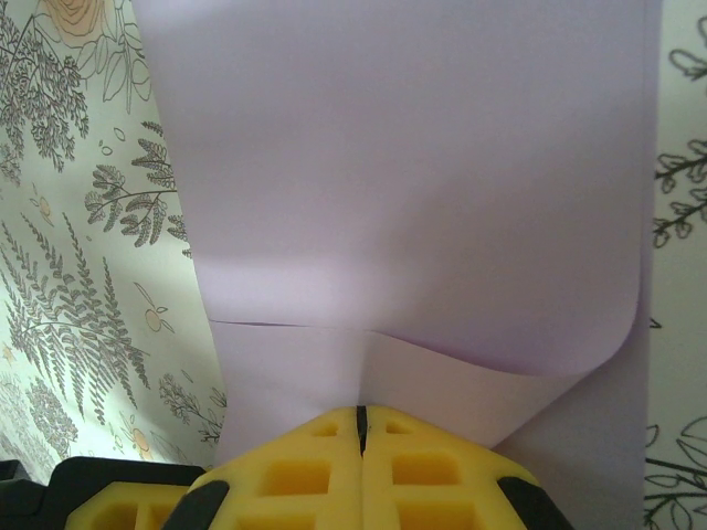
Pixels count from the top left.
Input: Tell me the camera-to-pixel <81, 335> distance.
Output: 18.2 cm
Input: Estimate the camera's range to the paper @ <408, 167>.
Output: 7.4 cm
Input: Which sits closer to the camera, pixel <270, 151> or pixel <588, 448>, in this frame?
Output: Pixel <588, 448>
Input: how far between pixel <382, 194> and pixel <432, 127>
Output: 1.5 cm
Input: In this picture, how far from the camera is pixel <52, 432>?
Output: 25.2 cm
